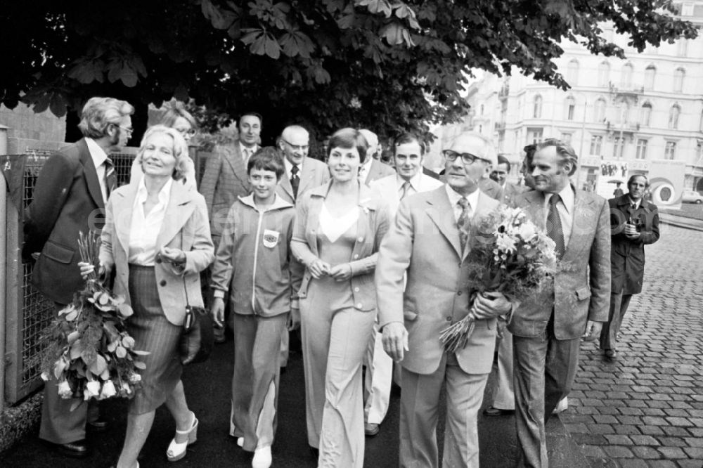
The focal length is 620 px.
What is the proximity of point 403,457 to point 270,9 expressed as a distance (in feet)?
14.5

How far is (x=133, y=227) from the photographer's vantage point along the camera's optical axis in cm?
387

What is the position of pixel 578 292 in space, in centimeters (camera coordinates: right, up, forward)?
(154, -40, 422)

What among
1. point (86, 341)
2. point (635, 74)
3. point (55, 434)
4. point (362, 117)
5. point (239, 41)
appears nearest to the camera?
point (86, 341)

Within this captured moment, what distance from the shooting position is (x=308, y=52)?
624 centimetres

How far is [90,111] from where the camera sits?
14.0ft

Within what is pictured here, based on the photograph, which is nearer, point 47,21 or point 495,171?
point 47,21

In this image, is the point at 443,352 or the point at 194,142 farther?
the point at 194,142

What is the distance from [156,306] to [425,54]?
17.6ft

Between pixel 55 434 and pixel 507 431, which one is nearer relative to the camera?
pixel 55 434

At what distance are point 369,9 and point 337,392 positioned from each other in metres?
3.35

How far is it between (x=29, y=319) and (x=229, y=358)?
227cm

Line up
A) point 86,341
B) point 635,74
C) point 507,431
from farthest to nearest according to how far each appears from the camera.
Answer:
point 635,74 → point 507,431 → point 86,341

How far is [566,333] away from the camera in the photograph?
420 centimetres

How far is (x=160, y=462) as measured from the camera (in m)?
4.25

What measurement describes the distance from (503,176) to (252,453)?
236 inches

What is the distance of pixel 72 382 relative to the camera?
11.9 feet

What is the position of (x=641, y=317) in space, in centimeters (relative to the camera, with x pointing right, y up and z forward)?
(461, -133, 990)

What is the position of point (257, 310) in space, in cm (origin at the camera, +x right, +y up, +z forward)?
(-66, -54, 437)

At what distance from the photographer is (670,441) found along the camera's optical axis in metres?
5.07

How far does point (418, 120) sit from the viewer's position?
1471 centimetres

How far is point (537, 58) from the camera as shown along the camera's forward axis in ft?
36.7

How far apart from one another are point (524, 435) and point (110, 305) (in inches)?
109
